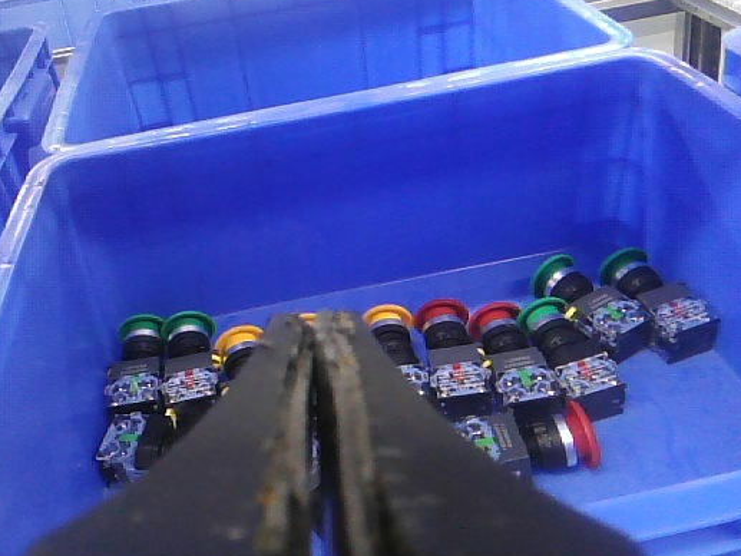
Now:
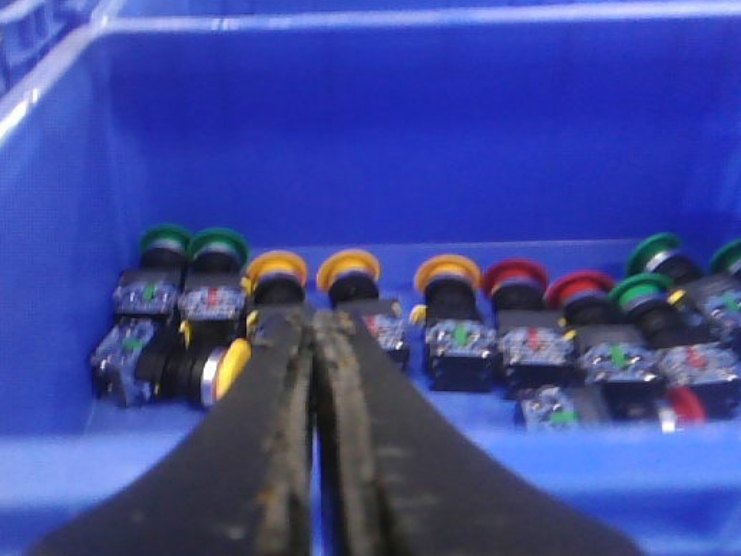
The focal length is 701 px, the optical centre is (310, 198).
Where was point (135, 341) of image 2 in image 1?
[131, 434]
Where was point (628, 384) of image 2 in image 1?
[535, 402]
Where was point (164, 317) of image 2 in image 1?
[151, 404]
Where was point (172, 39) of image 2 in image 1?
[118, 159]
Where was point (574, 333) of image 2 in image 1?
[489, 361]
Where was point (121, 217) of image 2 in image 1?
[98, 315]
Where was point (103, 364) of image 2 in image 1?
[108, 459]
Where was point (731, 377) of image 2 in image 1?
[615, 383]
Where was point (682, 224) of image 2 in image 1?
[579, 233]
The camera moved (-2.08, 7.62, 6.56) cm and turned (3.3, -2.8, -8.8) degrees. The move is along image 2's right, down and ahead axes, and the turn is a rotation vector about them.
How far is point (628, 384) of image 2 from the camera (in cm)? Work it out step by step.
In image 1: (535, 402)
Lens distortion: small
Corrected for the turn = (535, 402) rotated by (-3.3, 2.8, 8.8) degrees = (540, 486)
Disparity in y = 486 - 384 = 102 px
Pixels from centre = 486 - 198 = 288 px
Depth = (focal length × move down - pixels from centre × move ahead) / disparity = (701 × 7.62 - 288 × 6.56) / 102 = (5341.62 - 1889.28) / 102 = 3452.34 / 102 = 33.8 cm
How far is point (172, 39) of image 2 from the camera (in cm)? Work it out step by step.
In image 1: (118, 159)
Lens distortion: small
Corrected for the turn = (118, 159) rotated by (-3.3, 2.8, 8.8) degrees = (160, 174)
Disparity in y = 174 - 39 = 135 px
Pixels from centre = 174 - 198 = -24 px
Depth = (focal length × move down - pixels from centre × move ahead) / disparity = (701 × 7.62 - (-24) × 6.56) / 135 = (5341.62 - (-157.44)) / 135 = 5499.06 / 135 = 40.7 cm
